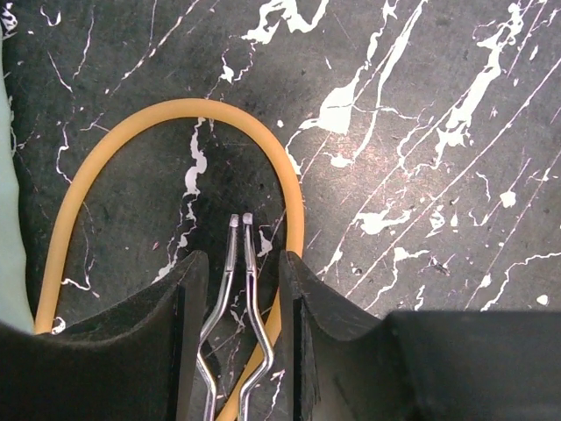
<question>Can you tell how far point column 309, row 126 is from the camera?</question>
<answer>Approx. 153mm</answer>
<question>Guess how far point column 229, row 402 is from the lens.</question>
<answer>Approx. 172mm</answer>
<question>Depth reading at point column 164, row 238?</question>
<answer>Approx. 161mm</answer>
<question>Tell me how far into the scene point column 30, row 106 sits, measured from the camera.</question>
<answer>Approx. 149mm</answer>
<question>For the log: distance between point column 490, row 222 and point column 229, row 402?</question>
<answer>Approx. 139mm</answer>
<question>Under 100mm from the camera, point column 305, row 51?</question>
<answer>No</answer>
<question>What distance separates point column 30, row 106 from point column 309, row 126?</question>
<answer>Approx. 114mm</answer>
<question>Compute the depth of point column 490, row 222 in camera coordinates.</question>
<answer>Approx. 162mm</answer>
